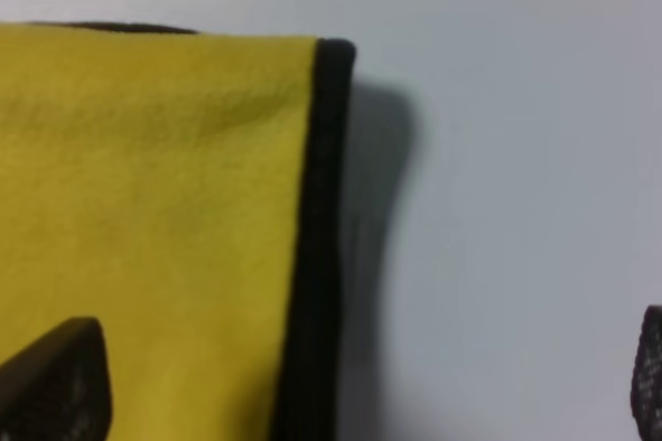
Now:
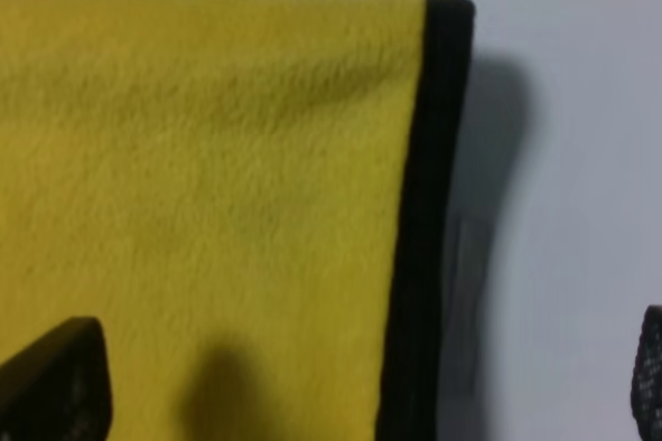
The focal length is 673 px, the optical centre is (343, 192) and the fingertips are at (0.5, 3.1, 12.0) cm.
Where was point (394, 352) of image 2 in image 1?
[297, 327]
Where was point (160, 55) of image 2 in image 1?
[99, 85]
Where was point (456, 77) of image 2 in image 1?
[339, 106]
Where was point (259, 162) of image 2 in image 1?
[184, 173]
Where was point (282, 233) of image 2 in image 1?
[204, 231]
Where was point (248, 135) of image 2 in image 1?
[174, 151]
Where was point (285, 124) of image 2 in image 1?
[204, 142]
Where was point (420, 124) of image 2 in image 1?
[314, 143]
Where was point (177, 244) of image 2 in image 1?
[116, 241]
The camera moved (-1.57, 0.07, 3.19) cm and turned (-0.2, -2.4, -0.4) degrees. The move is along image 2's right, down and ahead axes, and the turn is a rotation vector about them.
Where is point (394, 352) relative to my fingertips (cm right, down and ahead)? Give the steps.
Match in image 1: (297, 327)
Lens distortion: small
Corrected for the turn = (297, 327) rotated by (0.2, 2.4, 0.4) degrees = (324, 324)
Parallax in x = 324 − 394 = -70 px
Pixels from centre = 324 − 343 = -19 px
Depth = (focal length × move right − pixels from centre × move ahead) / parallax = (673 × (-1.57) − (-19) × 3.19) / (-70) = (-1056.61 − (-60.61)) / (-70) = -996 / (-70) = 14.2 cm
Right of the camera = (x − centre x) × depth / focal length = (394 − 343) × 14.2 / 673 = 1.1 cm
Down from the camera = (y − centre y) × depth / focal length = (352 − 192) × 14.2 / 673 = 3.4 cm
Offset = (right, down, depth) − fingertips = (1.1, 3.4, 14.2) − (0.5, 3.1, 12.0) = (0.6, 0.3, 2.2) cm
Between the fingers? no
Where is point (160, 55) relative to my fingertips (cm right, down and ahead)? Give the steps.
Match in image 1: (99, 85)
Lens distortion: small
Corrected for the turn = (99, 85) rotated by (0.2, 2.4, 0.4) degrees = (131, 83)
Parallax in x = 131 − 160 = -29 px
Pixels from centre = 131 − 343 = -212 px
Depth = (focal length × move right − pixels from centre × move ahead) / parallax = (673 × (-1.57) − (-212) × 3.19) / (-29) = (-1056.61 − (-676.28)) / (-29) = -380.33 / (-29) = 13.1 cm
Right of the camera = (x − centre x) × depth / focal length = (160 − 343) × 13.1 / 673 = -3.6 cm
Down from the camera = (y − centre y) × depth / focal length = (55 − 192) × 13.1 / 673 = -2.7 cm
Offset = (right, down, depth) − fingertips = (-3.6, -2.7, 13.1) − (0.5, 3.1, 12.0) = (-4.1, -5.8, 1.1) cm
Between the fingers? no
